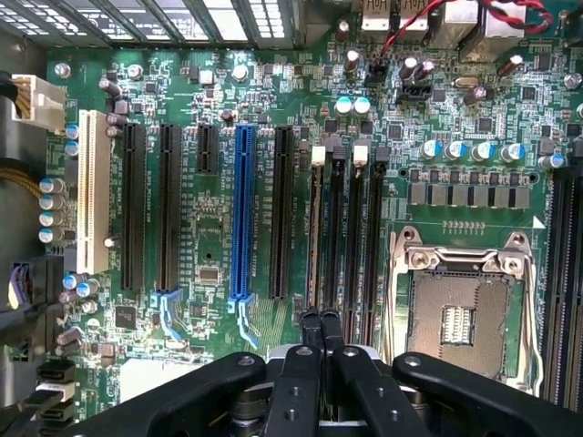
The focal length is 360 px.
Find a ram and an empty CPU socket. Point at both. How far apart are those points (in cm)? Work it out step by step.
Ram: at (313, 238), depth ≈ 18.8 cm
Empty CPU socket: at (460, 314), depth ≈ 18.7 cm
Offset across the image ≈ 8.7 cm
Depth offset = 18.8 - 18.7 = 0.1 cm
Distance = sqrt(offset across the image^2 + depth offset^2) = sqrt(8.7^2 + 0.1^2) = 8.7 cm
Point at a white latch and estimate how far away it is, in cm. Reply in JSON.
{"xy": [317, 154], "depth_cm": 17.1}
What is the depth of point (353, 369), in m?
0.10
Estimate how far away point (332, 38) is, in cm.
18.8
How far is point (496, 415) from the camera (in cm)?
8.1
